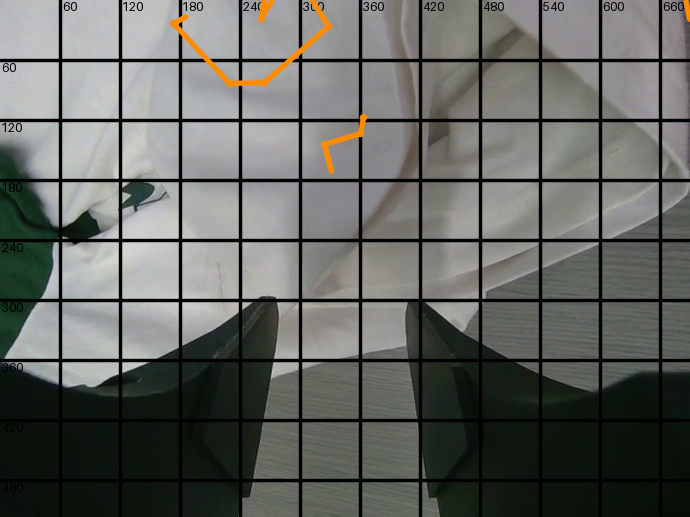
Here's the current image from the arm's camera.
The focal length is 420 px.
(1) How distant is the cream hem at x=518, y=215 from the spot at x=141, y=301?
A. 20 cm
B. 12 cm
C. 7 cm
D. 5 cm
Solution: A.
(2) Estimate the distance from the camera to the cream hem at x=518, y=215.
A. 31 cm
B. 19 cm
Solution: B.
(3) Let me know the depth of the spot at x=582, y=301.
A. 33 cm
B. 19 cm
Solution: B.
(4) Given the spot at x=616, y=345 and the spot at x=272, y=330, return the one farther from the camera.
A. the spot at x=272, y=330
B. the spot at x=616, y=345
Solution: B.
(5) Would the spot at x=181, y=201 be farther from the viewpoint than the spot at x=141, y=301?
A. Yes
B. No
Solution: B.
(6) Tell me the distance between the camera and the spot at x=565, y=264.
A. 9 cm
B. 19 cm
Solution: B.
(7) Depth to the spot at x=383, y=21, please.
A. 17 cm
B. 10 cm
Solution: A.
